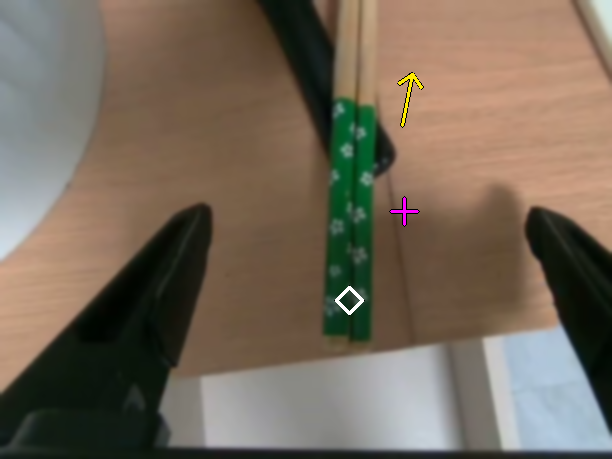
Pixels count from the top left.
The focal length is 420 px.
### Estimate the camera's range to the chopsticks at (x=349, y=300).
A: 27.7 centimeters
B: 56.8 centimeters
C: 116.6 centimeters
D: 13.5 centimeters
D: 13.5 centimeters

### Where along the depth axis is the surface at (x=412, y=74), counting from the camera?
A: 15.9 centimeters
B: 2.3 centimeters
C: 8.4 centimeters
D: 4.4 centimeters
A: 15.9 centimeters

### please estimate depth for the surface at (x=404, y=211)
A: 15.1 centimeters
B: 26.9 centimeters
A: 15.1 centimeters

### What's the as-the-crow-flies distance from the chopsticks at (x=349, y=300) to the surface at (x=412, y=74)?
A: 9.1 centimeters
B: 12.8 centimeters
A: 9.1 centimeters

